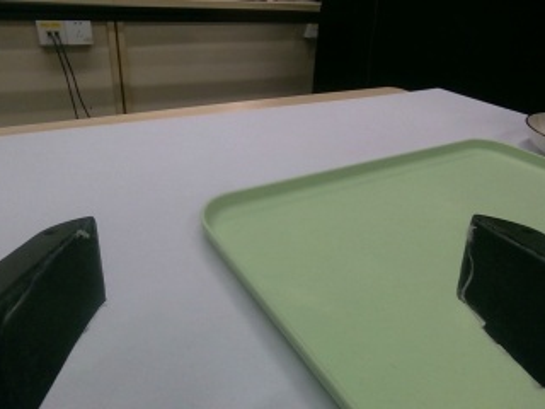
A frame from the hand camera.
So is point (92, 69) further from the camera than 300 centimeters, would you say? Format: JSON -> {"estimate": false}
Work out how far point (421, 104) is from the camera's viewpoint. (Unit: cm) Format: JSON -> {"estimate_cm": 60}
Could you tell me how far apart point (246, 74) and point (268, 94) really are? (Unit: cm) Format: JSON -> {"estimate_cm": 17}
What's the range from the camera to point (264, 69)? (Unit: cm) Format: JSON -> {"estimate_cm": 176}
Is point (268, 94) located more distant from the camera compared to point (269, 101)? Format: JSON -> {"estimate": true}
